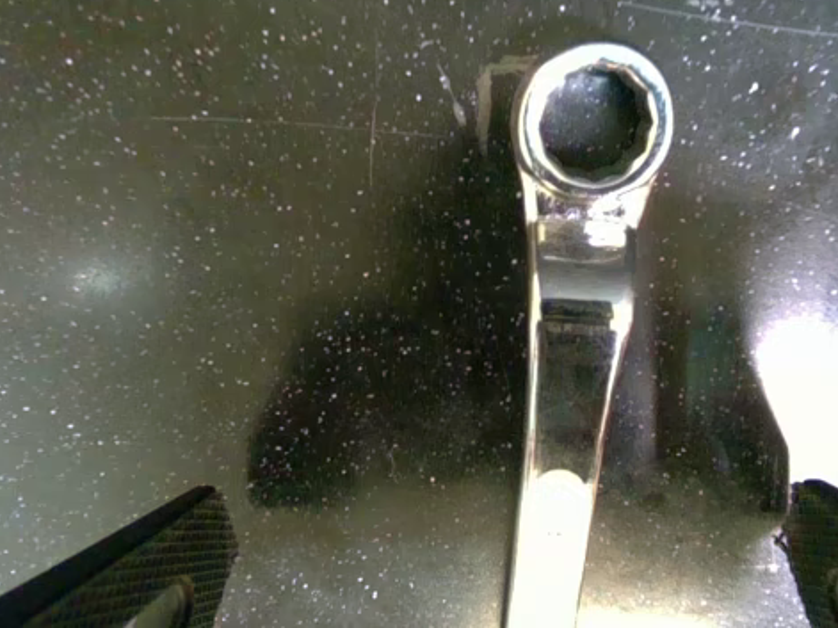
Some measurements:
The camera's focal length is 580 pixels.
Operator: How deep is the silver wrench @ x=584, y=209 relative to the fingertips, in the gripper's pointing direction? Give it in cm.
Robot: 1.1
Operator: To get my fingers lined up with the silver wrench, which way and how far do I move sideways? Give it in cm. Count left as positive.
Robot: -1.2
